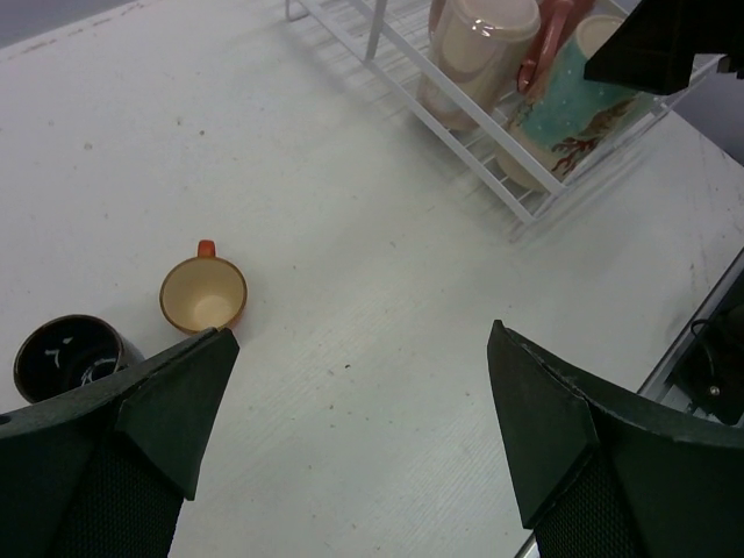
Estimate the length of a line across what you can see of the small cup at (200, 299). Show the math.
Real size: about 6.4 cm
Edge pixels: (174, 325), (235, 266)
Size in pixels = sqrt((235 - 174)^2 + (325 - 266)^2) = 85 px
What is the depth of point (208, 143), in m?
0.468
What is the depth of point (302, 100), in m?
0.512
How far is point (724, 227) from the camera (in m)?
0.554
